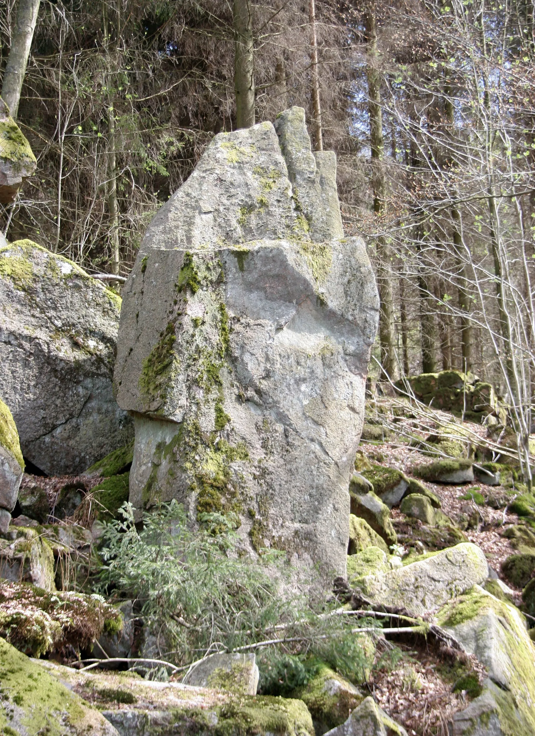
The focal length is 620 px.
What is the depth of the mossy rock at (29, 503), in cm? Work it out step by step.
Edge pixels: (18, 493), (49, 507)
True span ~ 22.4 cm
Span in the image = sqrt((49 - 18)**2 + (507 - 493)**2) = 34 px
Distance = focal length * true span / span in the image = 620 * 22.4 / 34 = 408.5 cm
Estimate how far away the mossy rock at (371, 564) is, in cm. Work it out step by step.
Edge pixels: (346, 569), (387, 556)
True span ~ 30.8 cm
Span in the image = sqrt((387 - 346)**2 + (569 - 556)**2) = 43 px
Distance = focal length * true span / span in the image = 620 * 30.8 / 43 = 444.1 cm
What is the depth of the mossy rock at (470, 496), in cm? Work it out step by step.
Edge pixels: (460, 495), (484, 504)
True span ~ 30.3 cm
Span in the image = sqrt((484 - 460)**2 + (504 - 495)**2) = 26 px
Distance = focal length * true span / span in the image = 620 * 30.3 / 26 = 722.5 cm
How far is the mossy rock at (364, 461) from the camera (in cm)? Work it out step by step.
Edge pixels: (360, 450), (360, 472)
True span ~ 25.5 cm
Span in the image = 472 - 450 = 22 px
Distance = focal length * true span / span in the image = 620 * 25.5 / 22 = 718.6 cm
